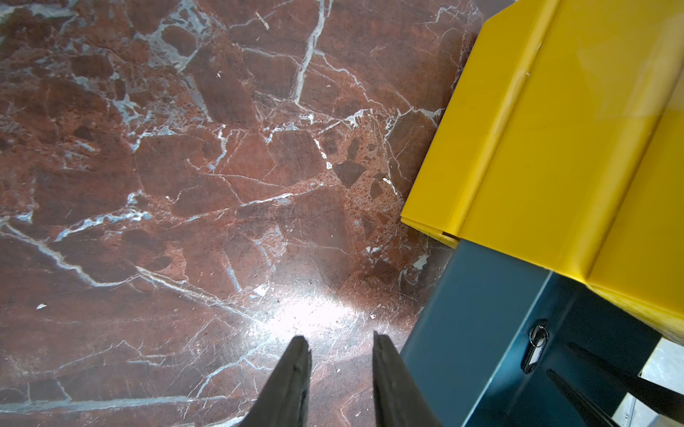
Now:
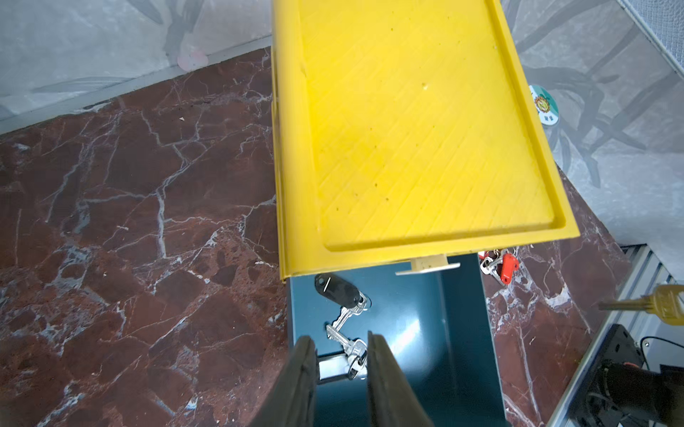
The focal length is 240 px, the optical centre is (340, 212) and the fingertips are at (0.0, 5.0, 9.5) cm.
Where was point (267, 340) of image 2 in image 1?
[355, 268]
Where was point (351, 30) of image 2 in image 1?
out of view
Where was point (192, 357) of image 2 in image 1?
[280, 242]
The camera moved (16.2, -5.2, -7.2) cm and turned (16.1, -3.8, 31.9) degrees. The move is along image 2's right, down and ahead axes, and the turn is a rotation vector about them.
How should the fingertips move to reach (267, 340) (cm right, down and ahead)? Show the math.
Same point in image 1: (355, 268)
Lens distortion: small
Corrected for the turn = (355, 268) rotated by (-16.1, 3.8, -31.9) degrees = (423, 320)
Shift in x = 423 − 267 = 156 px
Pixels from centre = 423 − 340 = 83 px
Depth = (focal length × move right − pixels from centre × move ahead) / shift = (240 × 16.2 − 83 × (-7.2)) / 156 = (3888 − (-597.6)) / 156 = 4485.6 / 156 = 28.8 cm
Right of the camera ≈ -8.7 cm
Down from the camera ≈ 14.4 cm
From the fingertips = (right, down, depth) − fingertips = (-8.7, 14.4, 28.8) − (0.0, 5.0, 9.5) = (-8.7, 9.4, 19.3) cm
Is that point where the fingertips would close? no
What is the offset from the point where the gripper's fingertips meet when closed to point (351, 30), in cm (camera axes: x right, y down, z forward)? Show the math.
Same point in image 1: out of view, so can't triangulate
Depth ≈ 15.0 cm
Right of the camera ≈ 0.7 cm
Down from the camera ≈ -10.7 cm
From the fingertips = (right, down, depth) − fingertips = (0.7, -10.7, 15.0) − (0.0, 5.0, 9.5) = (0.7, -15.7, 5.5) cm
Is that point where the fingertips would close? no
